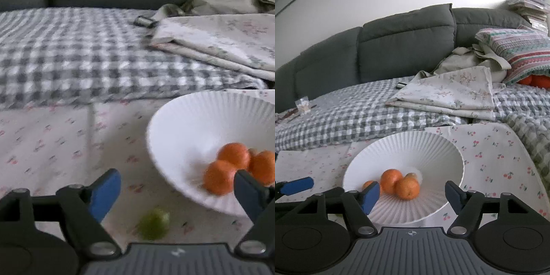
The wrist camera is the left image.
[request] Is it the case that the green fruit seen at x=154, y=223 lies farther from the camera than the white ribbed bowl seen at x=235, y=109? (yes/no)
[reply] No.
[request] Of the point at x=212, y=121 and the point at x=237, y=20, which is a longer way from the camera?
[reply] The point at x=237, y=20.
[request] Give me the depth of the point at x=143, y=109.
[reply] 15.0 inches.
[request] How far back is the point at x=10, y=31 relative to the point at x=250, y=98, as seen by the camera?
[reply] 7.0 inches.
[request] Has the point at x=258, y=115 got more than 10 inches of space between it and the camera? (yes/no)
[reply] Yes.
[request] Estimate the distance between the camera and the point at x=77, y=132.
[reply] 13.4 inches.
